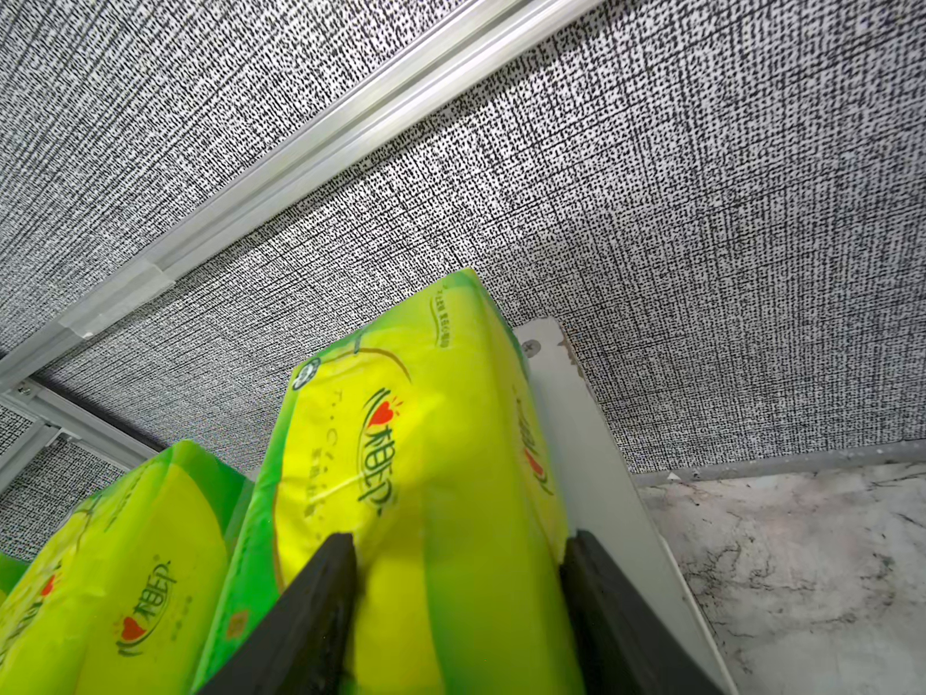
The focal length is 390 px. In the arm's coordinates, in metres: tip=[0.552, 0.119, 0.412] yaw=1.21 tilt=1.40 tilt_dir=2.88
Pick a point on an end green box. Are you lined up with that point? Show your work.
End green box: at (430, 450)
Spot straight below the gripper: (461, 559)
Offset right in the picture ≈ 0.003 m
Offset up in the picture ≈ 0.016 m
Picture right, in the arm's axes = (cos(yaw), sin(yaw)) = (cos(1.21), sin(1.21)) = (0.353, 0.936)
Picture up, in the arm's axes = (-sin(yaw), cos(yaw)) = (-0.936, 0.353)
Move = offset right × picture right + offset up × picture up = 0.003 × (0.353, 0.936) + 0.016 × (-0.936, 0.353) = (-0.014, 0.008) m
New position = tip + move = (0.552, 0.119) + (-0.014, 0.008) = (0.538, 0.127) m
Length of the move = √((-0.014)² + 0.008²) = 0.016 m
Lined up (within 0.02 m)? 0.016 < 0.02, so yes
